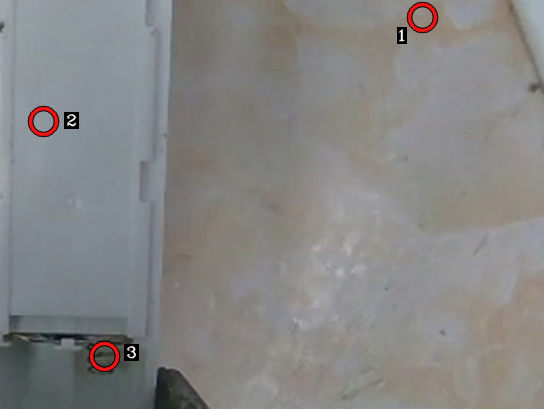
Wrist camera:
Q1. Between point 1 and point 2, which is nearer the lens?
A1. Point 2.

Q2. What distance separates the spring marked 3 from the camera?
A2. 12.6cm.

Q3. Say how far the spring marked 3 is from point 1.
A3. 10.1cm.

